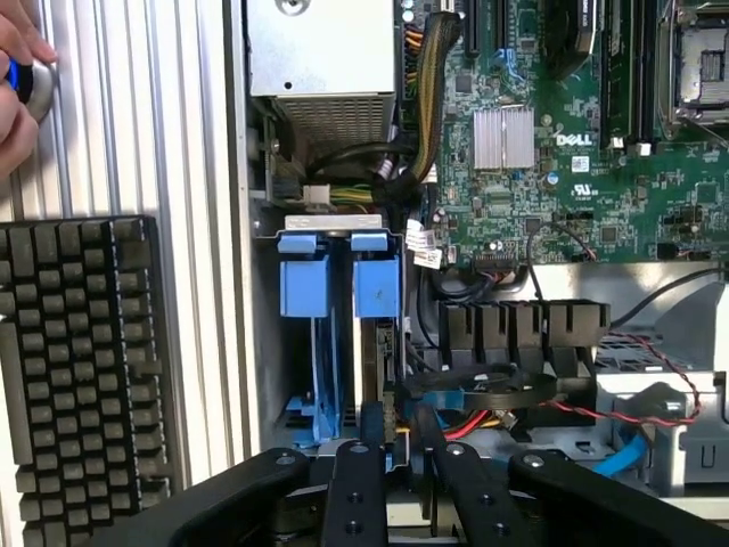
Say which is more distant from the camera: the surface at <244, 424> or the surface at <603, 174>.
the surface at <603, 174>

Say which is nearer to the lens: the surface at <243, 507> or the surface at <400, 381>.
the surface at <243, 507>

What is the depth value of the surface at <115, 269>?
roughly 34.3 cm

